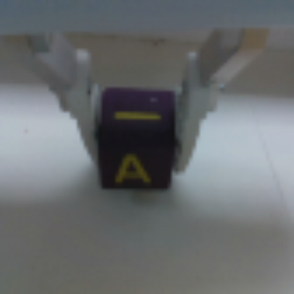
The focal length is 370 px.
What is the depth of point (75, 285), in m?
0.160
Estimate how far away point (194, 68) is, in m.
0.154
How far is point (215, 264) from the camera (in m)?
0.174
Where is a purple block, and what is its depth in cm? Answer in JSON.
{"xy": [134, 134], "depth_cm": 17.0}
